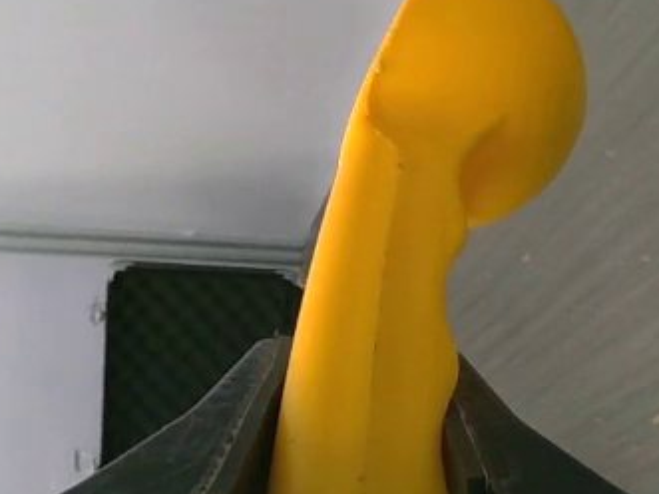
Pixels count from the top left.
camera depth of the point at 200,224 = 112 cm.
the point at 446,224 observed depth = 13 cm.
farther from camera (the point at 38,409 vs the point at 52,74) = The point at 38,409.
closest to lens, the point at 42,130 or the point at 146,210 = The point at 42,130.
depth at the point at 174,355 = 97 cm.
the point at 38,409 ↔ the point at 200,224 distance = 30 cm.
